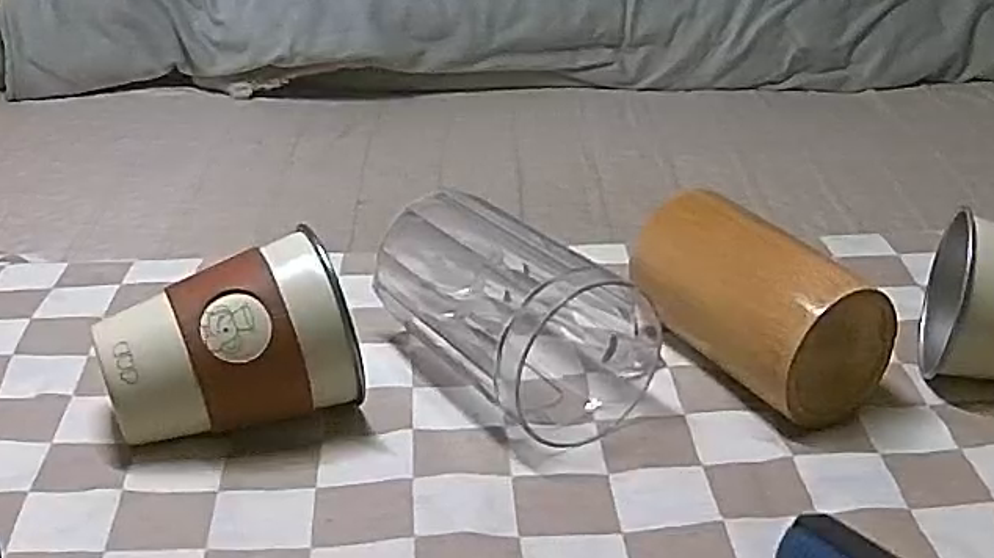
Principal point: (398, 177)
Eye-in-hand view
### Locate the wooden cup in 3D relative to the camera. Output x, y, z in meters, where the axes are x forward, y right, z up.
(0.466, 0.169, -0.033)

